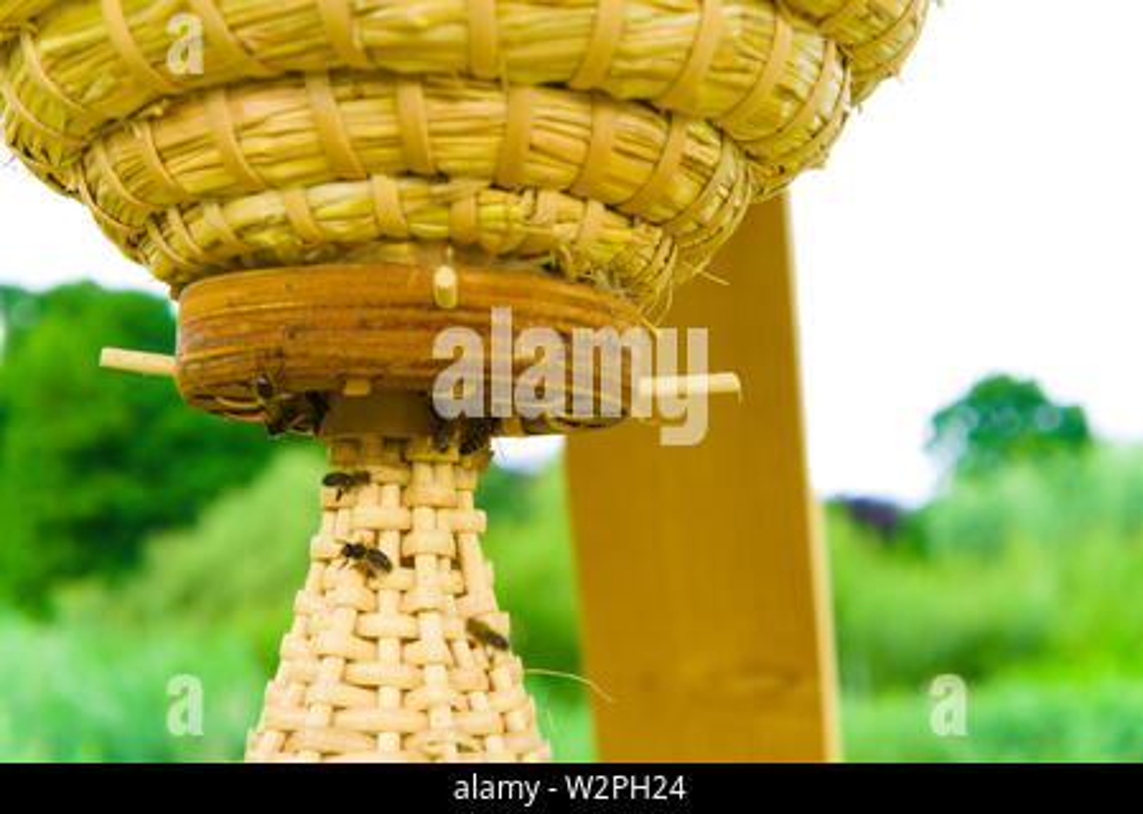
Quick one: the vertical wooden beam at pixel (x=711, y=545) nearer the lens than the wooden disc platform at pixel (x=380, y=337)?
no
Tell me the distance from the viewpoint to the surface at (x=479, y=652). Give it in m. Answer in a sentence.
The z-distance from the camera to the surface at (x=479, y=652) is 0.459 meters.
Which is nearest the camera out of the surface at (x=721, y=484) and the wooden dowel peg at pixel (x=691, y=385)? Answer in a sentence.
Comparing how far the surface at (x=721, y=484) and the wooden dowel peg at pixel (x=691, y=385) are from the camera, the nearer is the wooden dowel peg at pixel (x=691, y=385).
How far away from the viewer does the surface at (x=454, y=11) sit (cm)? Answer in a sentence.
The distance between the lens and the surface at (x=454, y=11) is 40.5 centimeters.
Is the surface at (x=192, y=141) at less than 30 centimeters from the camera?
no
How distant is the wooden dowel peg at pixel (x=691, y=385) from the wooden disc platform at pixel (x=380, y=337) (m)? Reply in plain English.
Straight-line distance, the wooden disc platform at pixel (x=380, y=337) to the wooden dowel peg at pixel (x=691, y=385): 0.096 meters.
